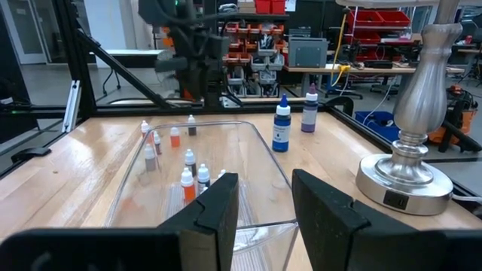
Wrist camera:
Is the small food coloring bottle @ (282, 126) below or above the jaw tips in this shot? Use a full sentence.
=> The small food coloring bottle @ (282, 126) appears above the jaw tips in the shot.
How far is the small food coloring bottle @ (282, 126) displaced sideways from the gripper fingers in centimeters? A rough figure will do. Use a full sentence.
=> To line the gripper up with the small food coloring bottle @ (282, 126), it needs to move 7cm to the right.
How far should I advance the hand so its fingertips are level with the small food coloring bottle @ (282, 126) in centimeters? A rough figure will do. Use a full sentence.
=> The along-axis distance from the fingertips to the small food coloring bottle @ (282, 126) works out to 37cm.
